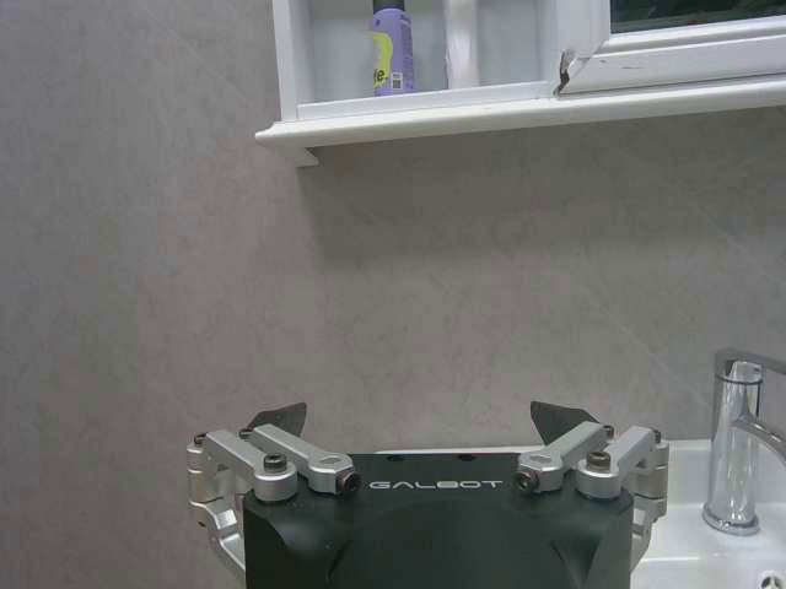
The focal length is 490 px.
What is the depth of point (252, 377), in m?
0.63
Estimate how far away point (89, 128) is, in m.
0.62
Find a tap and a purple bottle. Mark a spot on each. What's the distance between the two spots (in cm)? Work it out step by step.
Tap: pixel (741, 430), depth ≈ 48.9 cm
Purple bottle: pixel (391, 25), depth ≈ 49.7 cm
Difference in the image plane ≈ 55.0 cm
Depth difference = 49.7 - 48.9 = 0.8 cm
Distance = √(difference in the image plane² + depth difference²) = √(55.0² + 0.8²) = 55.0 cm
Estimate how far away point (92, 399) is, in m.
0.66
